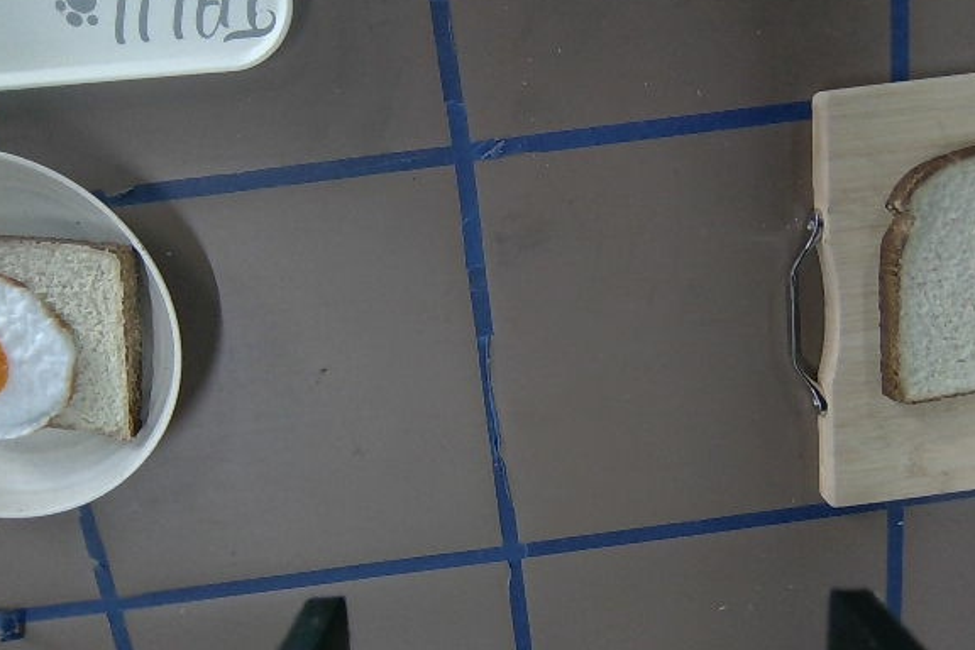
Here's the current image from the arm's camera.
**Would moving the gripper 10 cm in its pointing direction leave it still before the bread seen at [970, 258]?**
yes

**The bread seen at [970, 258] sits on which side of the fingers, left or right?**
right

**Quick one: in the hand's frame, is the bread seen at [970, 258] up or down from the tool line, and how far (centimeters)? Leave out the unit. Count up as positive.**
7.1

